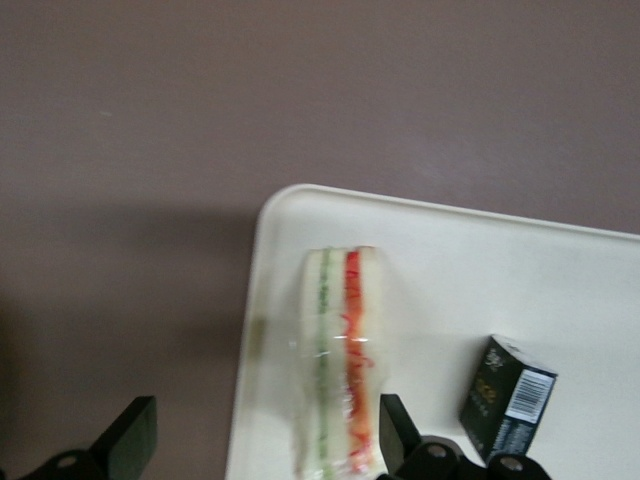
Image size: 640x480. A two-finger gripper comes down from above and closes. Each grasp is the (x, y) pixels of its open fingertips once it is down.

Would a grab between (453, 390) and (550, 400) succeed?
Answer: Yes

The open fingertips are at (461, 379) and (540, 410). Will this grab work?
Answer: Yes

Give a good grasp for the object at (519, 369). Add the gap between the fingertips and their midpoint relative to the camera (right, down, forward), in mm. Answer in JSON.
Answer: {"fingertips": [[472, 451], [509, 334]], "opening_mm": 89, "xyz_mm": [118, 105, 271]}

